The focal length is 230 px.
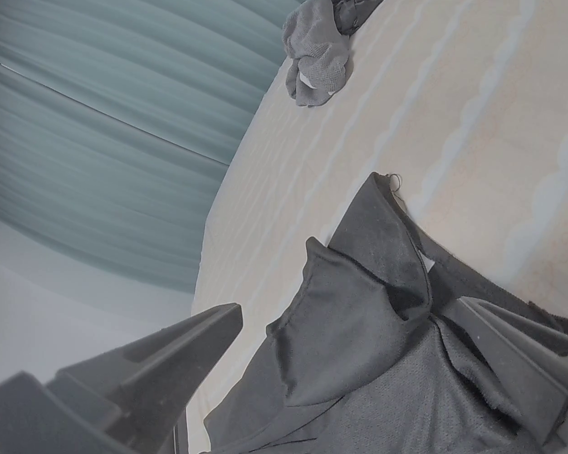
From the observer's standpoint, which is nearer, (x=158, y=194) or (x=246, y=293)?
(x=246, y=293)

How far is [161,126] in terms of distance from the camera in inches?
58.21

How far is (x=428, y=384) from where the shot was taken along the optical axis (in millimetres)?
102

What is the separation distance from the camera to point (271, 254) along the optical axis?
37.8 centimetres

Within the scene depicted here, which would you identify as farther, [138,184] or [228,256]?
[138,184]

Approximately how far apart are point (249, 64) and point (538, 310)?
164.5 centimetres

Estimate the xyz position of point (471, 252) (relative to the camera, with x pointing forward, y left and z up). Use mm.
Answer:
(107, -104, -19)

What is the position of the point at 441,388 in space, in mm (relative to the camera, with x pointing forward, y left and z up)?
(93, -74, -88)

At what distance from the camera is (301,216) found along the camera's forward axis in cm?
31.8

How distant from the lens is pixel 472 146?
11.4cm

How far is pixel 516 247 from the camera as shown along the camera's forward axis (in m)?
0.08

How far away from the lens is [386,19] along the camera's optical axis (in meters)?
0.24

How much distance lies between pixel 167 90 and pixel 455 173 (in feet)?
5.60

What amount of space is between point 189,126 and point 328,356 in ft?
5.51

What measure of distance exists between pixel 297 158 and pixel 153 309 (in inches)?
99.46

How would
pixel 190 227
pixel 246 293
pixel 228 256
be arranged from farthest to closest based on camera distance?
pixel 190 227
pixel 228 256
pixel 246 293

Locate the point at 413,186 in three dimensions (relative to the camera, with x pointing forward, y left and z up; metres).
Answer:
(0.156, -0.097, 0.029)

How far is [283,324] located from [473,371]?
0.20m

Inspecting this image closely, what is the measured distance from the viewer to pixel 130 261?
7.275 ft

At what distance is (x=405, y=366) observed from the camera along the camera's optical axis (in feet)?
0.39

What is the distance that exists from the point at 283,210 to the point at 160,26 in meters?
1.54

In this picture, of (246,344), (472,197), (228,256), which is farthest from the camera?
(228,256)

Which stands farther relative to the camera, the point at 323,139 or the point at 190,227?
the point at 190,227
